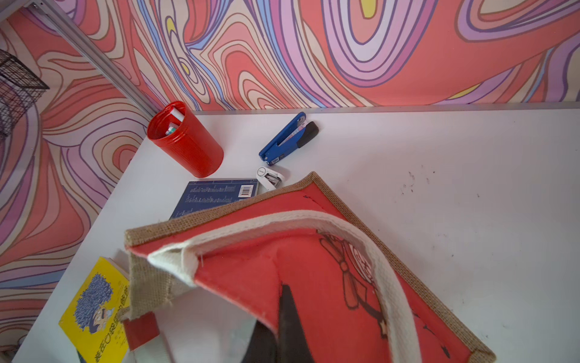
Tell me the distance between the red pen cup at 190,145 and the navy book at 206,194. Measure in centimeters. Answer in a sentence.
Measured in 3D, the distance from the red pen cup at 190,145 to the navy book at 206,194 is 11.2 centimeters.
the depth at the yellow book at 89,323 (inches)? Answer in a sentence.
The yellow book at 89,323 appears at a camera distance of 16.4 inches.
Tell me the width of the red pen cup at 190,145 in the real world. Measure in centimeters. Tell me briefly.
The red pen cup at 190,145 measures 9.8 centimeters across.
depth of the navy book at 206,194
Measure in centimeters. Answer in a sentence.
The distance from the camera to the navy book at 206,194 is 48.5 centimeters.
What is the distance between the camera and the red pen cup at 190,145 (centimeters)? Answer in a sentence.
Relative to the camera, the red pen cup at 190,145 sits at a depth of 47.0 centimeters.
